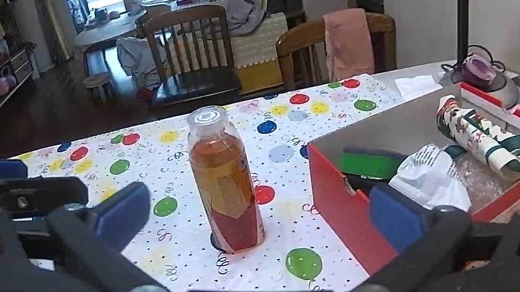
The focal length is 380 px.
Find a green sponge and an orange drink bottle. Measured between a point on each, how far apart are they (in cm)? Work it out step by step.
Green sponge: pixel (371, 162), depth ≈ 39.0 cm
Orange drink bottle: pixel (227, 180), depth ≈ 41.0 cm
Offset in the image plane ≈ 15.7 cm
Depth offset = 41.0 − 39.0 = 2.0 cm
Straight-line distance = √(offset in the image plane² + depth offset²) = √(15.7² + 2.0²) = 15.8 cm
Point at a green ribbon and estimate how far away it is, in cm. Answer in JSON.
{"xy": [477, 132], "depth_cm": 37.8}
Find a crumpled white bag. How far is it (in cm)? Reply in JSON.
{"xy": [431, 175], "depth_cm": 31.2}
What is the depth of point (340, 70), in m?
1.317
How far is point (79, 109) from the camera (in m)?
3.076
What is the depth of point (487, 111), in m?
0.489
